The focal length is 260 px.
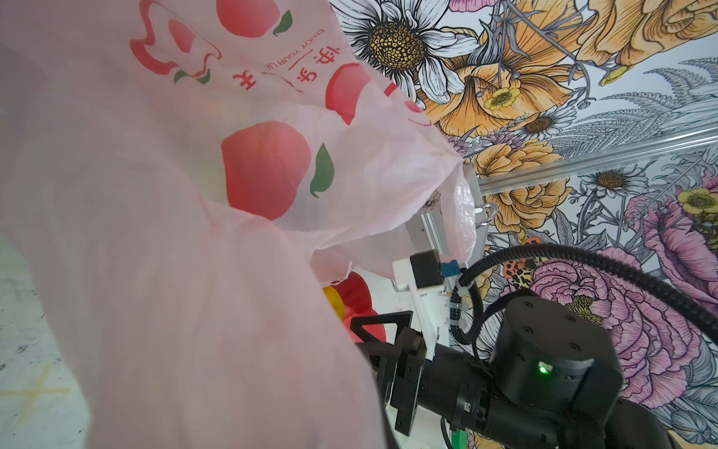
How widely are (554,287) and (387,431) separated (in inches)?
32.28

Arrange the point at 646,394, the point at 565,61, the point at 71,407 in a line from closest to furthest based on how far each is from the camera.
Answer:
the point at 71,407
the point at 565,61
the point at 646,394

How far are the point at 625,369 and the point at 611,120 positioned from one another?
52.1 centimetres

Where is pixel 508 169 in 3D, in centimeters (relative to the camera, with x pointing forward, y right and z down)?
(79.5, 45.1, -15.7)

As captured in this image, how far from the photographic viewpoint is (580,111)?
1.867 ft

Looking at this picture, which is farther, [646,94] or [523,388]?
[646,94]

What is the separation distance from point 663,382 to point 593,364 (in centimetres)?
66.9

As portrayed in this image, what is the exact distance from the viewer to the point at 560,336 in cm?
18.2

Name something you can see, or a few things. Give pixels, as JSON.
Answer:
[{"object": "plastic bag", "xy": [152, 235]}]

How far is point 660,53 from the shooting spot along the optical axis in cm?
44.7

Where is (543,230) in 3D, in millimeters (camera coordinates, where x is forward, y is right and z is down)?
(757, 526, 16)

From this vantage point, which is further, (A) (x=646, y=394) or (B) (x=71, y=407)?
(A) (x=646, y=394)

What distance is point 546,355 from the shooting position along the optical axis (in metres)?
0.171

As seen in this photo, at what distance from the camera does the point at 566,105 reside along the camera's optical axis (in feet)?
1.829

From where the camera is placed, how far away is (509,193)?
0.835m

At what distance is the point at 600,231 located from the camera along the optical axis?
2.234 feet

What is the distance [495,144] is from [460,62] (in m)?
0.291

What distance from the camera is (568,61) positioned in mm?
464
